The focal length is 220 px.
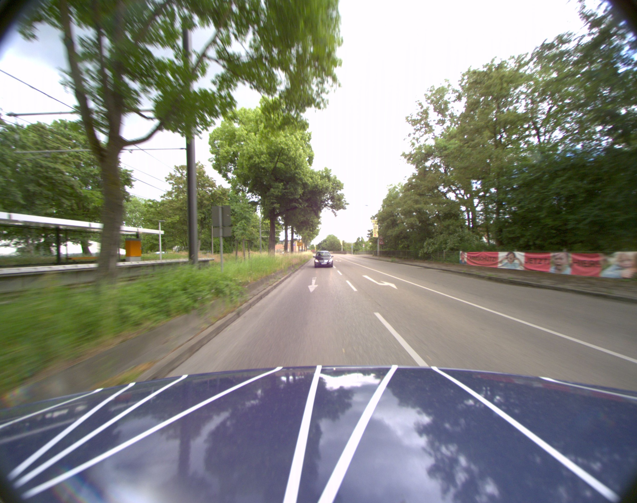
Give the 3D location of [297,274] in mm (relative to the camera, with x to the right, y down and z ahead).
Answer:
(-1563, 1489, 16088)

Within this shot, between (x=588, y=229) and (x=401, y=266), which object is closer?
(x=588, y=229)

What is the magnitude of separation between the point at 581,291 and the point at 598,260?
8.90 ft

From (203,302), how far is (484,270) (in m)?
15.8

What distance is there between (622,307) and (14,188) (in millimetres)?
32725

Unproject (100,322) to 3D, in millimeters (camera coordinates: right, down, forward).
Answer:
(-2813, 883, 2872)

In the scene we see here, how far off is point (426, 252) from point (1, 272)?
29.4 metres

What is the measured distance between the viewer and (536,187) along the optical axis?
11.5 metres

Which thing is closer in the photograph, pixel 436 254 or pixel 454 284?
pixel 454 284

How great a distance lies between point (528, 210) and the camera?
1107 centimetres

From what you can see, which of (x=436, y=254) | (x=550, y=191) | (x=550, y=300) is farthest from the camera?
(x=436, y=254)

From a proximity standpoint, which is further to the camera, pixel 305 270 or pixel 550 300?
pixel 305 270

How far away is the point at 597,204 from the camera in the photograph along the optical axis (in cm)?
985

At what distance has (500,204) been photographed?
14598 millimetres

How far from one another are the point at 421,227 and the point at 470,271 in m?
13.4

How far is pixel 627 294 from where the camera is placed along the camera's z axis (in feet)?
22.9

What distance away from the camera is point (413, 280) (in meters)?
11.7

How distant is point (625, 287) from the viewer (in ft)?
25.5

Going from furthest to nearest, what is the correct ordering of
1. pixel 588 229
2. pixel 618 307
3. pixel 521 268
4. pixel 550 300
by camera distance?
pixel 521 268
pixel 588 229
pixel 550 300
pixel 618 307

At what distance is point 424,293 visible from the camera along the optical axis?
8119 millimetres

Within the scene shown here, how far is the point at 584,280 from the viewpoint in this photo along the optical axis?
9.30 metres

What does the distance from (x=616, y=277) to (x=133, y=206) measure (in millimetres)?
105643

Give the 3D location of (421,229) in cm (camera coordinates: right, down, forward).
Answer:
(1217, -296, 2673)
